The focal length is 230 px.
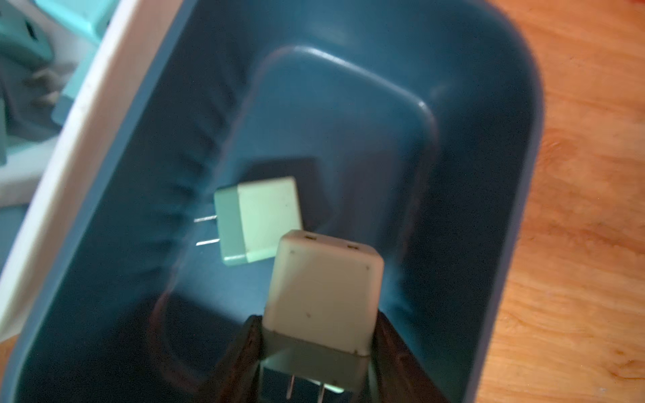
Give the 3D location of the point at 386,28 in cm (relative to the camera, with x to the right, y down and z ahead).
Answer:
(4.2, -9.2, 13.3)

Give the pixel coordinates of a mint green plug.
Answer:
(325, 289)

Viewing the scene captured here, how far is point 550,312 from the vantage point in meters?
0.164

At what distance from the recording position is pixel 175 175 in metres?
0.117

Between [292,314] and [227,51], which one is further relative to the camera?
[227,51]

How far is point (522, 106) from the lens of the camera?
0.108 metres

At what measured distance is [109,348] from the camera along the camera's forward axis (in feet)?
0.370

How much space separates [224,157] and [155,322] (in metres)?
0.104

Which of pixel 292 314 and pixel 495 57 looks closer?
pixel 292 314

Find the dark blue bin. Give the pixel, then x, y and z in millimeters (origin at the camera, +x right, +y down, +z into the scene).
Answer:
(530, 87), at (100, -47, 105)

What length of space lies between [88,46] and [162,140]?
119 millimetres

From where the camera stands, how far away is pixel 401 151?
0.523 feet

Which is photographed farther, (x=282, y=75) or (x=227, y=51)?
(x=282, y=75)

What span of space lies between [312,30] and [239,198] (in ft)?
0.371

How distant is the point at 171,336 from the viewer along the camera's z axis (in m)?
0.141

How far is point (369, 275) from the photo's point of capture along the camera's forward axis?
7.6 cm

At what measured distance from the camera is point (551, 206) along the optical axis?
171 millimetres

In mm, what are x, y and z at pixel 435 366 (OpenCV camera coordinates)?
(55, 73, 103)

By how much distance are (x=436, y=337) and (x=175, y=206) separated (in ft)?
0.488
